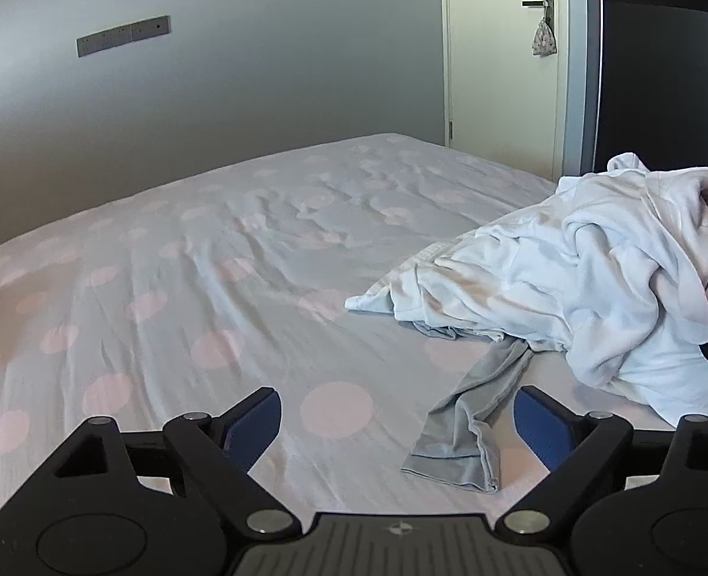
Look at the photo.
[INFO] camera depth of the light grey-blue garment at 474,414 (centimetres): 35
[INFO] camera depth of the door at 503,44 (centimetres): 194
[INFO] camera depth of pixel 285,384 (centimetres): 45
[INFO] camera depth of the bed at 192,273 (centimetres): 67
[INFO] camera depth of pixel 319,104 (centimetres): 210
[INFO] camera depth of pixel 377,125 (centimetres): 232
[INFO] pixel 110,7 observed depth (centimetres): 140
